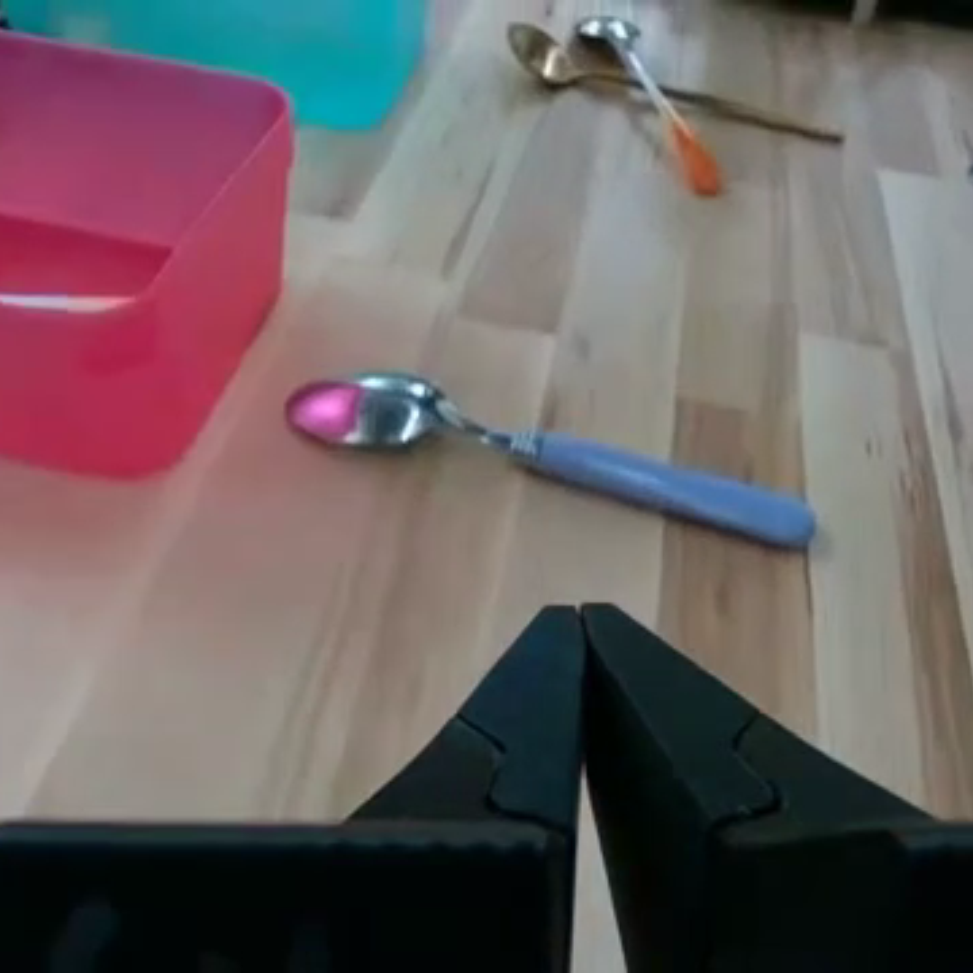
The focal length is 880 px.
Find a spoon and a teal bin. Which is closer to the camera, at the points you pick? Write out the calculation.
Spoon: at (377, 409), depth ~ 27.0 cm
Teal bin: at (333, 50), depth ~ 36.8 cm
Depths: 27.0 < 36.8
Closer to the camera: spoon
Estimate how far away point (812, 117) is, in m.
0.448
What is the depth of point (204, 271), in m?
0.236
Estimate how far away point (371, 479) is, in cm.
26.3
